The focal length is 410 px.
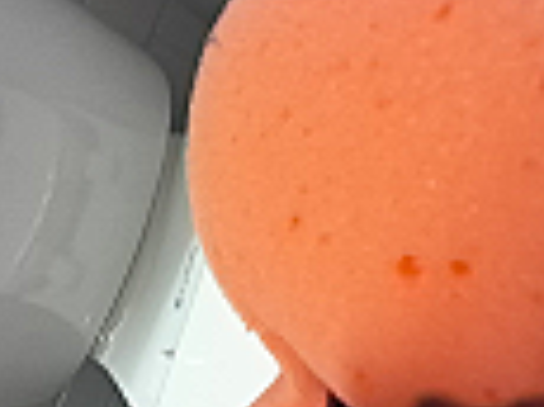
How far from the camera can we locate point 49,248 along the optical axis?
0.33 m

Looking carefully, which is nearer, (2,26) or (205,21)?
(2,26)

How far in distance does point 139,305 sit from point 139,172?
110mm

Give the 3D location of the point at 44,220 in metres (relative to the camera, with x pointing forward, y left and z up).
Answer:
(0.323, 0.171, -0.013)

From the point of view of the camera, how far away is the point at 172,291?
330 mm

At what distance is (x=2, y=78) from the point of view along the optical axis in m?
0.29

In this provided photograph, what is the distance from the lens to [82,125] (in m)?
0.33

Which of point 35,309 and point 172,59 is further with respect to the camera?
point 172,59

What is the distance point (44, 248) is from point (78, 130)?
0.308 ft

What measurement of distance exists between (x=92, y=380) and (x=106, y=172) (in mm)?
398

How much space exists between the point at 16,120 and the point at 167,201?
4.74 inches

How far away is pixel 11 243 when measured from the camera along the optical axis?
31.5cm

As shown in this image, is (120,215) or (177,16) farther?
(177,16)

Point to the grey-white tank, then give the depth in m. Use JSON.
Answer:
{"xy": [21, 196], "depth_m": 0.312}

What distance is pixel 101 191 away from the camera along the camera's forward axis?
1.110 ft

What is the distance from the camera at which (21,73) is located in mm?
301

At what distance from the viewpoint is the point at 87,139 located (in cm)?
33.1

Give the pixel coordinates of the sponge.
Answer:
[437, 186]

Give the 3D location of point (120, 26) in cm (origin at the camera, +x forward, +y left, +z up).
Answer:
(47.4, 16.8, 19.8)
